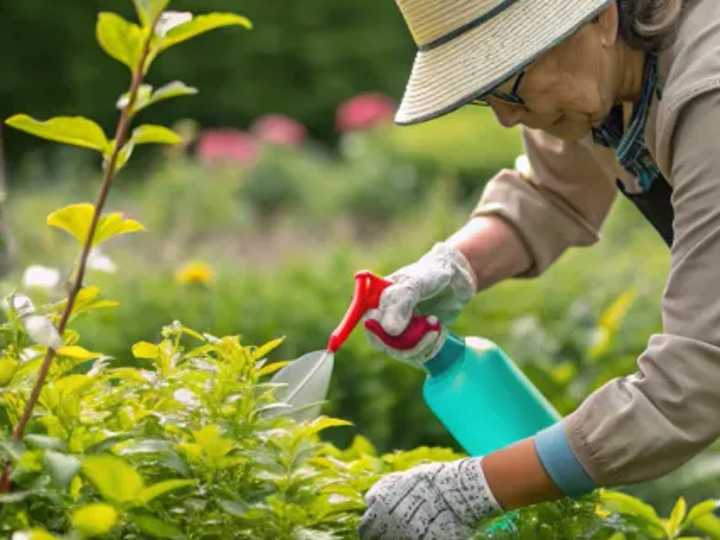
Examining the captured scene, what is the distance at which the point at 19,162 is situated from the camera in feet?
31.5

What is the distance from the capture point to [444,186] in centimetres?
629

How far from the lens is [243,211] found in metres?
7.57

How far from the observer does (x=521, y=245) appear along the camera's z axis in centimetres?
248

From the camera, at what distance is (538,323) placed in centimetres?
420

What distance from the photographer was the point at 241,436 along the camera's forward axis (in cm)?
178

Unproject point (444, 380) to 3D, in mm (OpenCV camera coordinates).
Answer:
(121, 158, 2335)

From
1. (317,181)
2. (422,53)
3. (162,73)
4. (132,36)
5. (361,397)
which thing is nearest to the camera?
(132,36)

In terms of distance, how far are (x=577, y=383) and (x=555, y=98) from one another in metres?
1.89

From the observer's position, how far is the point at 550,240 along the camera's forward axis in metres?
2.47

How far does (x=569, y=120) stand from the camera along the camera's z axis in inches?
80.6

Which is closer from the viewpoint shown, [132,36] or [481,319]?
[132,36]

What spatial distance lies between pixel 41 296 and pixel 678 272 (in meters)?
0.75

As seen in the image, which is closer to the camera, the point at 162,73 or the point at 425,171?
the point at 425,171

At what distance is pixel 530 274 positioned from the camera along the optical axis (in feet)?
8.32

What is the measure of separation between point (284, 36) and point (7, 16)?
2010 millimetres

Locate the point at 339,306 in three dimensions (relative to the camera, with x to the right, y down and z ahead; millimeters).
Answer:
(-50, 91, 4135)

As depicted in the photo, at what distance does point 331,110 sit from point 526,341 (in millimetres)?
7342

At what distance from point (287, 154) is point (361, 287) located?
638cm

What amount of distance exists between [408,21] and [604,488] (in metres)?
0.65

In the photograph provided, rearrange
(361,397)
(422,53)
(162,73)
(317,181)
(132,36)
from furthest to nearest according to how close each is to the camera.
(162,73) → (317,181) → (361,397) → (422,53) → (132,36)

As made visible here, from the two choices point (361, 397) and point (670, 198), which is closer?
point (670, 198)

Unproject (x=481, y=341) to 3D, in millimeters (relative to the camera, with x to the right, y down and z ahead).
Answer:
(179, 106, 2412)
